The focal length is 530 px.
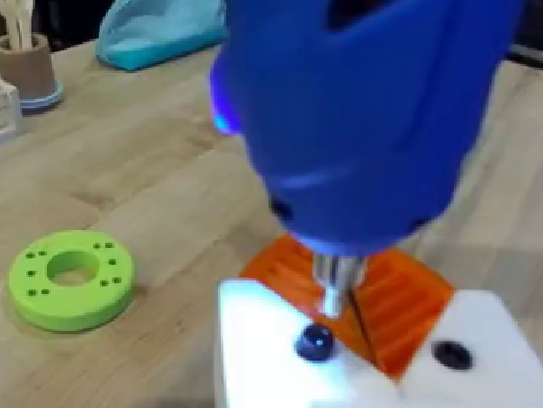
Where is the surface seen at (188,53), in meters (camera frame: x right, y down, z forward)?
(-0.119, -0.215, 0.755)

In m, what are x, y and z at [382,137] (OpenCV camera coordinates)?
(0.022, -0.013, 0.112)

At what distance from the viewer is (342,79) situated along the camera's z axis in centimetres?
10.5

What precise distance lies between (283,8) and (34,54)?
0.525 meters

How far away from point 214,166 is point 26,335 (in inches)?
10.18

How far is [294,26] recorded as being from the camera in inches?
4.01

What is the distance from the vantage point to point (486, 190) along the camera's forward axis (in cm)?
56.9

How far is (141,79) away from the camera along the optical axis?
0.675 metres

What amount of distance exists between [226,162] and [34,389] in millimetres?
302

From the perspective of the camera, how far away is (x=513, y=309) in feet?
1.413

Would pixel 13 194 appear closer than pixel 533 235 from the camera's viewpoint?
Yes

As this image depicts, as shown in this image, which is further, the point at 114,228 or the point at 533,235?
the point at 533,235

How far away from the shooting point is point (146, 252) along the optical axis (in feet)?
1.363

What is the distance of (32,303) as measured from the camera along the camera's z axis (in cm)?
33.0

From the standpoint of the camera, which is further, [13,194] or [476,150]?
[476,150]

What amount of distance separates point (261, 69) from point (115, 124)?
0.496m

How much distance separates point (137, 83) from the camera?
2.182ft
